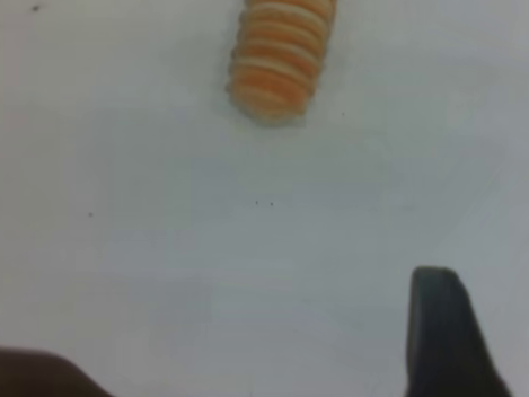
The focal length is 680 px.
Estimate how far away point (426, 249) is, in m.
0.43
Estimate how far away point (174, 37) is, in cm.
50.2
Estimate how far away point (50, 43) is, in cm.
50.0
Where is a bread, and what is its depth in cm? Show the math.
Location: (282, 27)
Edge pixels: (240, 19), (328, 40)
Size in the image = √((328 − 240)² + (40 − 19)²) = 90 px
Physical size ≈ 6.3 cm
Depth = focal length × physical size ÷ size in the image = 680 × 6.3 ÷ 90 = 47.6 cm
